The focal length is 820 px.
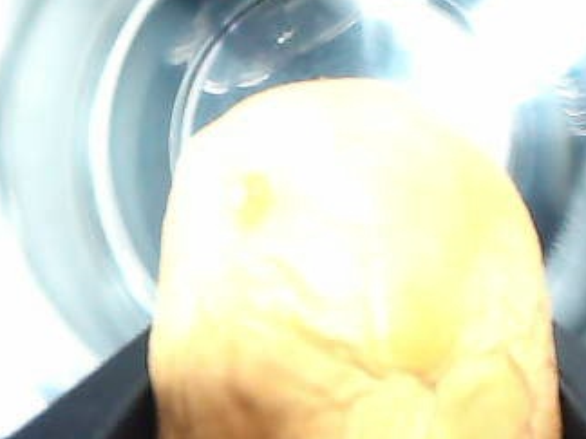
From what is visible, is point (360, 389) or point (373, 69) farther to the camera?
point (373, 69)

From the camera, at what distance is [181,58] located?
0.335 m

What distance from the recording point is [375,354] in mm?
81

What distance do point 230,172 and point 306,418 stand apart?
28 mm

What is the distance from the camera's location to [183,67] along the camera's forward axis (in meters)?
0.337

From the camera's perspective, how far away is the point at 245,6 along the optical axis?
1.049ft

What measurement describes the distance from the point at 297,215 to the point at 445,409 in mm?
25

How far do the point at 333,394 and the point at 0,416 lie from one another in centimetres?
31.6

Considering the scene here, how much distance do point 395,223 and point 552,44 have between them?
0.269 m

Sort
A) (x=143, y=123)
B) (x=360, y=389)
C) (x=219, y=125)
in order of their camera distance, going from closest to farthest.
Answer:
1. (x=360, y=389)
2. (x=219, y=125)
3. (x=143, y=123)

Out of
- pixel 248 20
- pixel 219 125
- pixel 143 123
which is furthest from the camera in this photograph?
pixel 143 123

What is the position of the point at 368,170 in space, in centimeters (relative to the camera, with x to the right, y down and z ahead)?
(0.8, -0.5, 8.9)

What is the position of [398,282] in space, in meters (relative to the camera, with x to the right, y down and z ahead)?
(0.011, 0.006, 0.083)

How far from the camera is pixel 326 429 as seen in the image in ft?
0.266

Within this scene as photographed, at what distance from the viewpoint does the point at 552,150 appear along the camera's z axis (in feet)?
1.078

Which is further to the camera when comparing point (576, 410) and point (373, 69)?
point (373, 69)

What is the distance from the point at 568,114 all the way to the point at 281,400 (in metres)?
0.278

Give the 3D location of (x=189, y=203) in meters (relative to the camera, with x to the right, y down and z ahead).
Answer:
(-0.012, -0.002, 0.097)

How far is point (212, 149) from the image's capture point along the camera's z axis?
3.88 inches

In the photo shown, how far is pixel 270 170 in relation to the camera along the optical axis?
9.1 cm

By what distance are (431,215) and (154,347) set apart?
34mm

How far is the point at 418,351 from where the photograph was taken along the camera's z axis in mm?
82

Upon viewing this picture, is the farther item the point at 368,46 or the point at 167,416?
the point at 368,46
